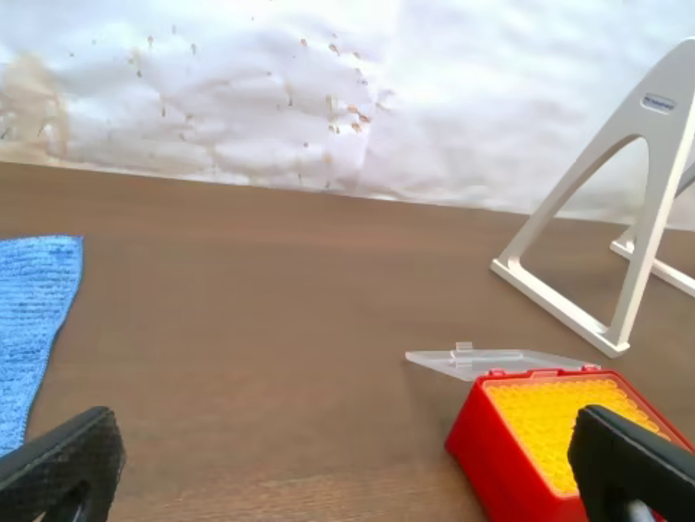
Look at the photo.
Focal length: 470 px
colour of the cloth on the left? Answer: light blue
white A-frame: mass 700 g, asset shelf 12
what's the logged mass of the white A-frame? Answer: The white A-frame's logged mass is 700 g.
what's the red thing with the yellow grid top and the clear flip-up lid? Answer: It's a pipette tip box with its lid open.
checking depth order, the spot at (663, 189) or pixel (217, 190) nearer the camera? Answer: the spot at (663, 189)
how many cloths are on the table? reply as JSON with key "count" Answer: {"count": 1}
